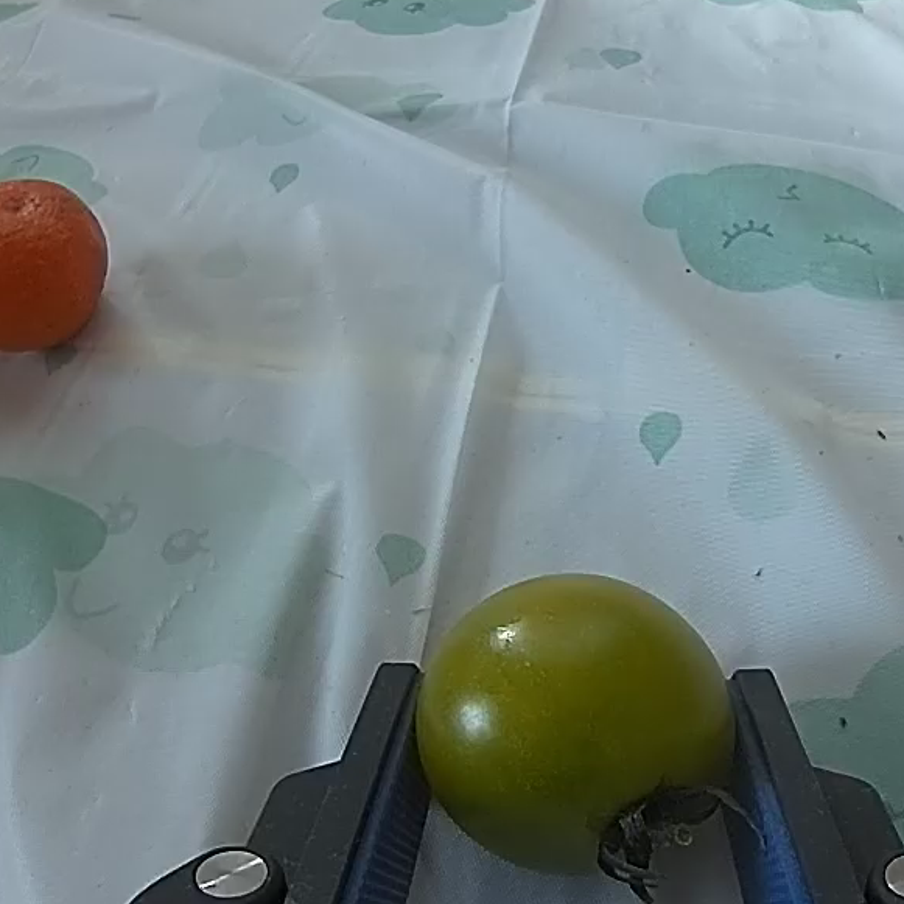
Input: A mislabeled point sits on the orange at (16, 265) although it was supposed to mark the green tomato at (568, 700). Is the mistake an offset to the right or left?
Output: left
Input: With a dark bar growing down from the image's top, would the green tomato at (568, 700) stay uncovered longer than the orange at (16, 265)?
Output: yes
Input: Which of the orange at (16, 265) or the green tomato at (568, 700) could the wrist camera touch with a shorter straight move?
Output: the green tomato
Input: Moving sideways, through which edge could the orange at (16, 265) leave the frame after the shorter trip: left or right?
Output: left
